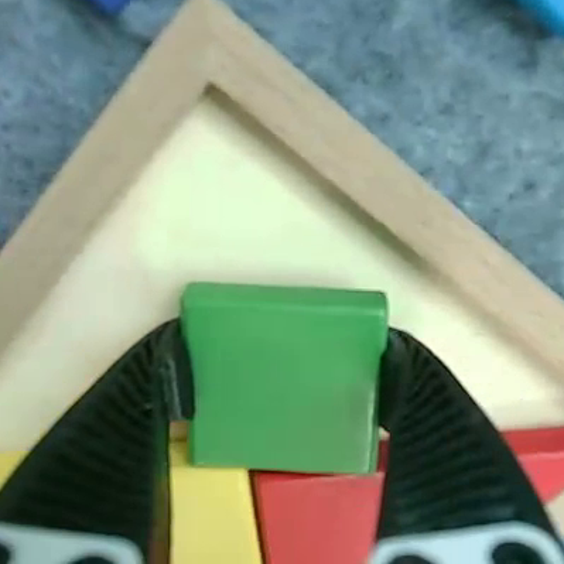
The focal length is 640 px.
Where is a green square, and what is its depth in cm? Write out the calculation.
Position in the image: (283, 358)
Endpoints: (194, 374), (376, 383)
Size in the image = √((376 − 194)² + (383 − 374)²) = 182 px
True size ≈ 3.1 cm
Depth = focal length × true size ÷ size in the image = 640 × 3.1 ÷ 182 = 10.9 cm
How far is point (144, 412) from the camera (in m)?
0.09
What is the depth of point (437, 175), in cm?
11.2
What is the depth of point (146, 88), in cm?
9.9
